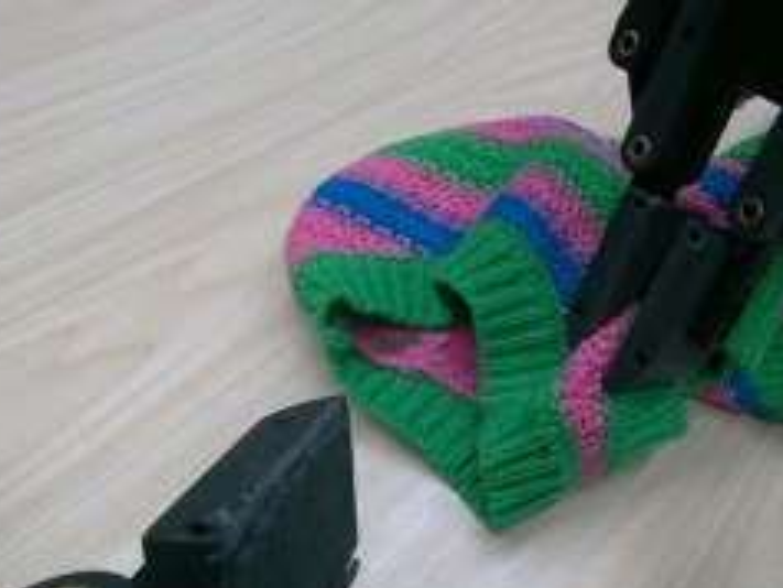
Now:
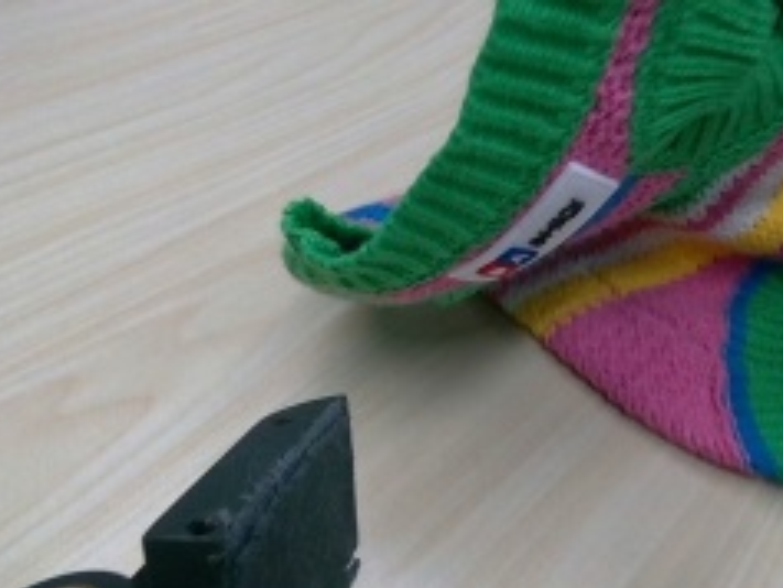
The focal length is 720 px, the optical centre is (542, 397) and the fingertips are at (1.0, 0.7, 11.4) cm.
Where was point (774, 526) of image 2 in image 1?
[763, 458]
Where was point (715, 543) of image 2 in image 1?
[703, 476]
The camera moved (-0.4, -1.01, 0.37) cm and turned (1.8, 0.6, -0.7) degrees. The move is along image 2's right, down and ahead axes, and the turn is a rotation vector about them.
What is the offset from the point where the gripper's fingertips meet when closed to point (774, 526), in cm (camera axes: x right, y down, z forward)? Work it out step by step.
Same point in image 1: (763, 458)
Lens distortion: small
Without the rotation = (763, 458) rotated by (-1.8, -0.6, 0.7) degrees = (755, 483)
Disparity in y = 483 - 526 = -43 px
Pixels from centre = 483 - 397 = 86 px
Depth = (focal length × move down - pixels from centre × move ahead) / disparity = (720 × (-1.01) - 86 × 0.37) / (-43) = (-727.2 - 31.82) / (-43) = -759.02 / (-43) = 17.7 cm
Right of the camera = (x - centre x) × depth / focal length = (774 - 542) × 17.7 / 720 = 5.7 cm
Down from the camera = (y - centre y) × depth / focal length = (526 - 397) × 17.7 / 720 = 3.2 cm
Offset = (right, down, depth) - fingertips = (5.7, 3.2, 17.7) - (1.0, 0.7, 11.4) = (4.7, 2.5, 6.3) cm
Would the fingertips close on that exact spot? no
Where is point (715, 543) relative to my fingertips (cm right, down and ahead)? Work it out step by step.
Same point in image 1: (703, 476)
Lens distortion: small
Without the rotation = (703, 476) rotated by (-1.8, -0.6, 0.7) degrees = (695, 501)
Disparity in y = 501 - 543 = -42 px
Pixels from centre = 501 - 397 = 104 px
Depth = (focal length × move down - pixels from centre × move ahead) / disparity = (720 × (-1.01) - 104 × 0.37) / (-42) = (-727.2 - 38.48) / (-42) = -765.68 / (-42) = 18.2 cm
Right of the camera = (x - centre x) × depth / focal length = (715 - 542) × 18.2 / 720 = 4.4 cm
Down from the camera = (y - centre y) × depth / focal length = (543 - 397) × 18.2 / 720 = 3.7 cm
Offset = (right, down, depth) - fingertips = (4.4, 3.7, 18.2) - (1.0, 0.7, 11.4) = (3.4, 3.0, 6.8) cm
Would the fingertips close on that exact spot? no
